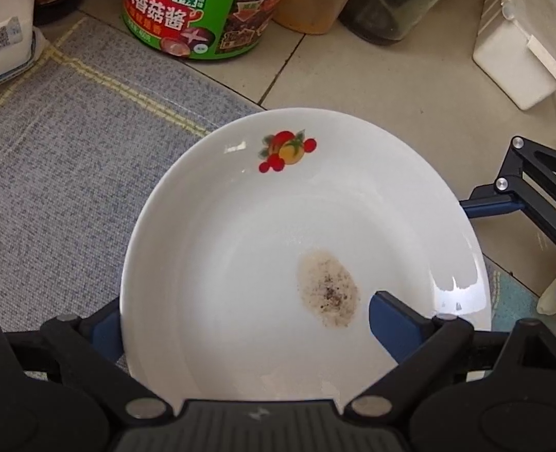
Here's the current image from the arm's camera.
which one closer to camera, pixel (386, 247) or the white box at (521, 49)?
pixel (386, 247)
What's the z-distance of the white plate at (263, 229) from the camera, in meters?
0.172 m
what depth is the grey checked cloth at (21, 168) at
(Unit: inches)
5.7 in
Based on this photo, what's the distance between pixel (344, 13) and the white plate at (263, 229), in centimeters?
18.3 cm
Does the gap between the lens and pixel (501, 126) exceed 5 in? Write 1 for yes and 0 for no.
1
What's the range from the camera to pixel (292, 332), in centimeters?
16.7 cm
